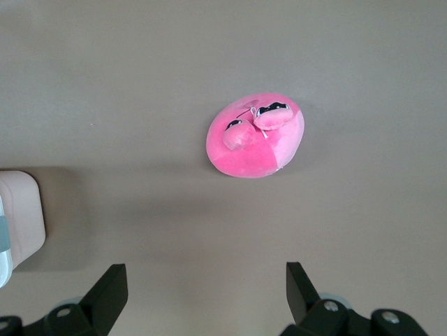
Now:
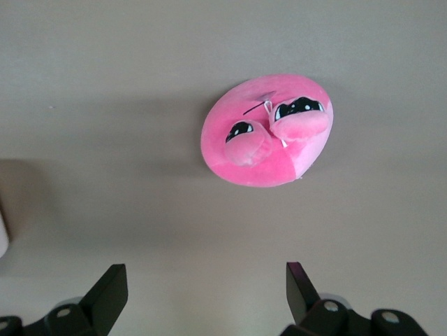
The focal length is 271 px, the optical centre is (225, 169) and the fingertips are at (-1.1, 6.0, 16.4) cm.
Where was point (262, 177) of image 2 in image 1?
[251, 164]
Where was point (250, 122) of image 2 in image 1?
[240, 119]
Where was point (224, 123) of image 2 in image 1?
[223, 125]
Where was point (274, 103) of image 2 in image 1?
[257, 107]
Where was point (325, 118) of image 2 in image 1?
[289, 112]
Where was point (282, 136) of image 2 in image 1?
[261, 125]
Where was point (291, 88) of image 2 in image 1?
[269, 99]
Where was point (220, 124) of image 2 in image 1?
[220, 126]
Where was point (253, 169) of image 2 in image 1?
[244, 156]
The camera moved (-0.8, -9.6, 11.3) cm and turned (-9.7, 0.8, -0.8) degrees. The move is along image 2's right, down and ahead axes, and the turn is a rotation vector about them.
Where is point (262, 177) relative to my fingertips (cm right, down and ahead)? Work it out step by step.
In image 1: (251, 164)
Lens distortion: small
Corrected for the turn = (251, 164) rotated by (9.7, -0.8, 0.8) degrees = (248, 118)
Parallax in y = 118 - 177 = -59 px
Pixels from centre = 118 - 169 = -51 px
Depth = (focal length * move down - pixels from centre * move ahead) / parallax = (271 * (-9.6) - (-51) * 11.3) / (-59) = (-2601.6 - (-576.3)) / (-59) = -2025.3 / (-59) = 34.3 cm
Right of the camera = (x - centre x) * depth / focal length = (262 - 225) * 34.3 / 271 = 4.7 cm
Down from the camera = (y - centre y) * depth / focal length = (177 - 169) * 34.3 / 271 = 1.0 cm
From the fingertips = (right, down, depth) - fingertips = (4.7, 1.0, 34.3) - (-1.1, 6.0, 16.4) = (5.8, -5.0, 17.9) cm
If I closed now, would that point be between the fingertips? no
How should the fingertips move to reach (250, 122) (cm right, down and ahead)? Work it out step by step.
In image 1: (240, 119)
Lens distortion: small
Corrected for the turn = (240, 119) rotated by (9.7, -0.8, 0.8) degrees = (238, 70)
Parallax in y = 70 - 122 = -52 px
Pixels from centre = 70 - 169 = -99 px
Depth = (focal length * move down - pixels from centre * move ahead) / parallax = (271 * (-9.6) - (-99) * 11.3) / (-52) = (-2601.6 - (-1118.7)) / (-52) = -1482.9 / (-52) = 28.5 cm
Right of the camera = (x - centre x) * depth / focal length = (250 - 225) * 28.5 / 271 = 2.6 cm
Down from the camera = (y - centre y) * depth / focal length = (122 - 169) * 28.5 / 271 = -4.9 cm
From the fingertips = (right, down, depth) - fingertips = (2.6, -4.9, 28.5) - (-1.1, 6.0, 16.4) = (3.7, -10.9, 12.1) cm
If I closed now, would that point be between the fingertips? no
